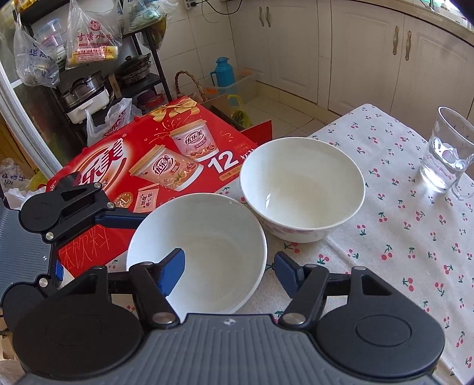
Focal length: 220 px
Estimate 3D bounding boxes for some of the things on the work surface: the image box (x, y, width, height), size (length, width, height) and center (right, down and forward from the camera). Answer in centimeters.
white bowl: [240, 137, 125, 106], [10.7, 10.5, 5.5], [6.2, 0.1, 20.2] cm

